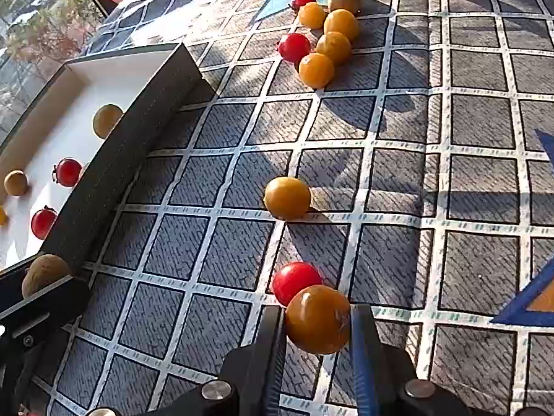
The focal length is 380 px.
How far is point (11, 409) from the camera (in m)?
0.086
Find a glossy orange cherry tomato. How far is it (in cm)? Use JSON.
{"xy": [319, 314], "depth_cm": 11.3}
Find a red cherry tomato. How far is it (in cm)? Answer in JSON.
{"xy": [294, 275], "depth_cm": 15.3}
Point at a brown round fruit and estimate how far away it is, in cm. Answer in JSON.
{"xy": [47, 269], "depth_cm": 13.7}
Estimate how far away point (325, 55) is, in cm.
22.5
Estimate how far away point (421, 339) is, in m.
0.140
